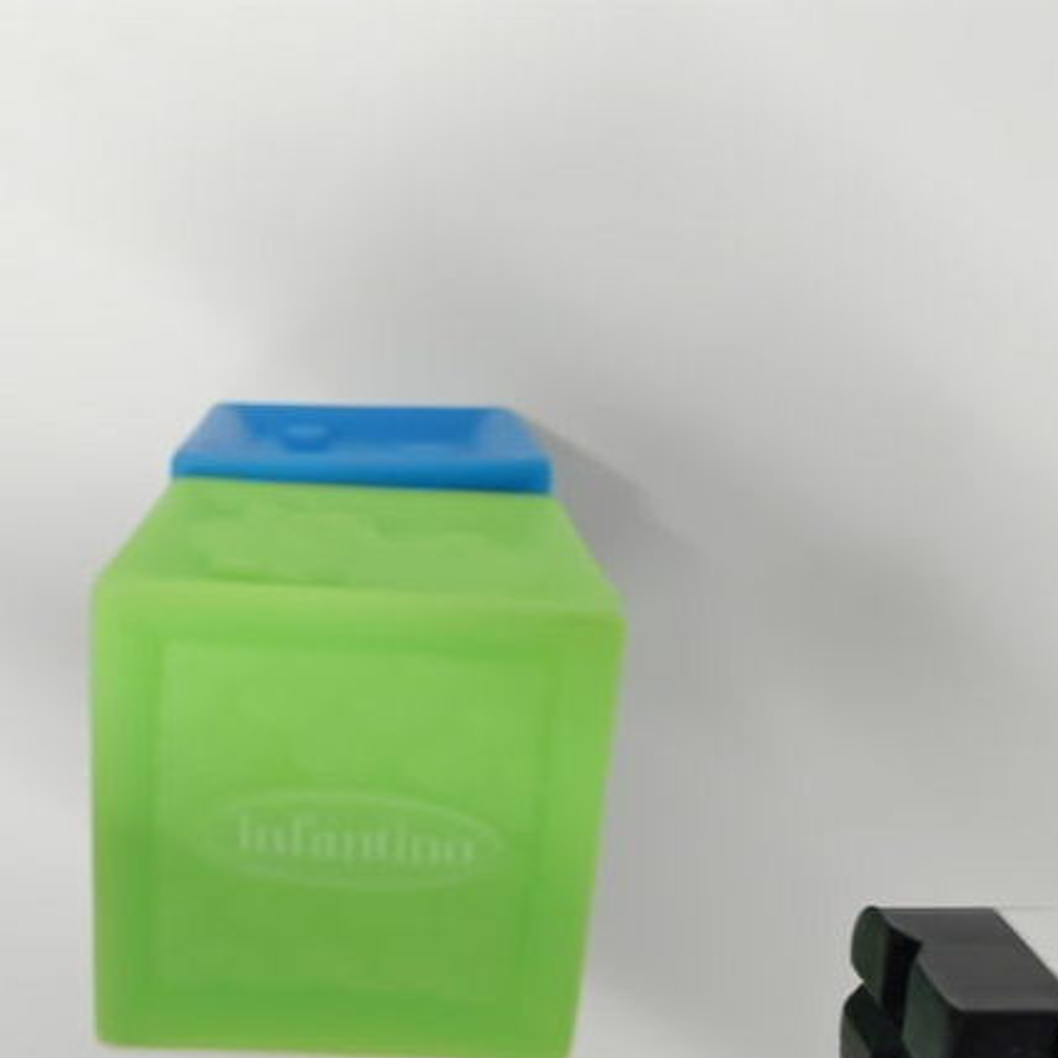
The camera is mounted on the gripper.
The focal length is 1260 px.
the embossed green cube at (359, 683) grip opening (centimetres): 5.2
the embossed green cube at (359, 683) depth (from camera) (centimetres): 12.7
